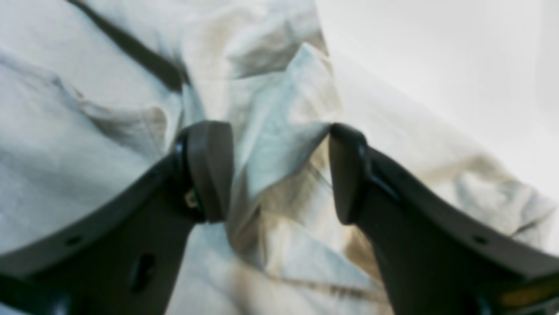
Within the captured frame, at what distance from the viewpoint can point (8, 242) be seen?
145 mm

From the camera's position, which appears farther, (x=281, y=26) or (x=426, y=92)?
(x=426, y=92)

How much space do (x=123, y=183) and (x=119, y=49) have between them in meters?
0.085

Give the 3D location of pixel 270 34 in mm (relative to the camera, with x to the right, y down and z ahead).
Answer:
(-5, -63, 122)

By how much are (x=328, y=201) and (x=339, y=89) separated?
0.072 meters

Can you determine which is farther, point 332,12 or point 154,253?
point 332,12

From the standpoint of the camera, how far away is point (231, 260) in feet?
0.487

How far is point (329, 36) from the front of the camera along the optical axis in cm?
15.5

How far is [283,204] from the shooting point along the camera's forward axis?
133 millimetres

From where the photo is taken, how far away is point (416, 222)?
0.063m

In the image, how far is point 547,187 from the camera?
0.164m

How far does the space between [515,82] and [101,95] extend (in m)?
0.279

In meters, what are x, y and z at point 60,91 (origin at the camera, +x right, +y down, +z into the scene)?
(-0.139, -0.042, 0.150)

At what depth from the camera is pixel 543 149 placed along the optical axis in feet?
0.539

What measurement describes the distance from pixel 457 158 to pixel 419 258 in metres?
0.127

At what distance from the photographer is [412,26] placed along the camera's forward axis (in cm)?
16.0
